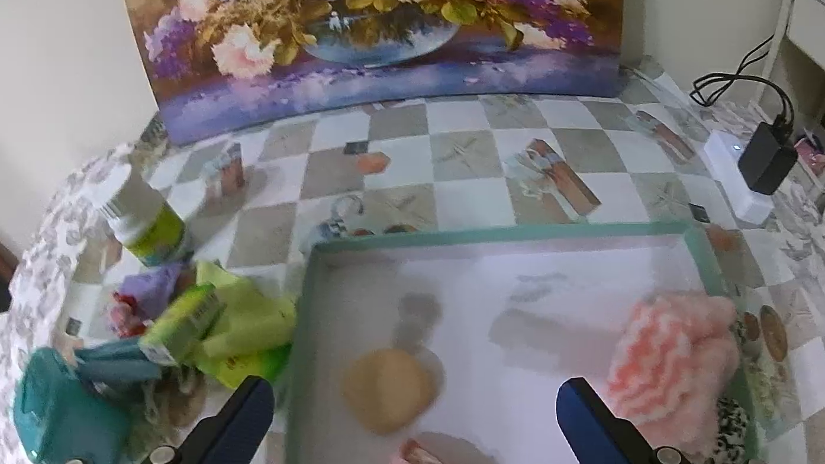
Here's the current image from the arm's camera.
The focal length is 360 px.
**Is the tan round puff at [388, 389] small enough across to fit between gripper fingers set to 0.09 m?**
yes

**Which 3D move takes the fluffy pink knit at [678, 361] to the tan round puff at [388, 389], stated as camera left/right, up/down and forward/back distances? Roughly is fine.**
0.16 m to the left; 0.02 m down; 0.05 m forward

